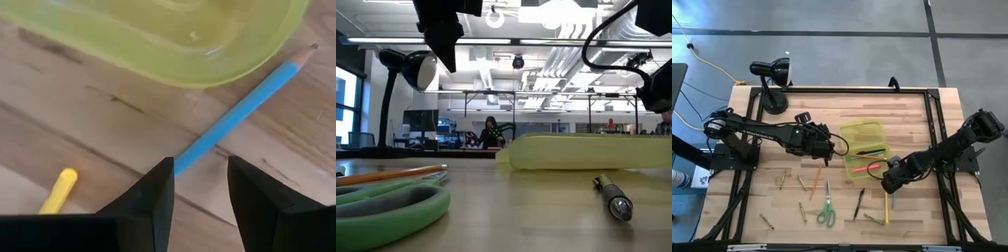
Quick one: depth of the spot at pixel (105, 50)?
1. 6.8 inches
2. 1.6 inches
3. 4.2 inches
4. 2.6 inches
3.
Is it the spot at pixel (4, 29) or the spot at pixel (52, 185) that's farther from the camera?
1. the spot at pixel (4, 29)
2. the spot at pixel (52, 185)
2.
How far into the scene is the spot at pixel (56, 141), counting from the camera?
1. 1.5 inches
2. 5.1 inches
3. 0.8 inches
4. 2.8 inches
2.
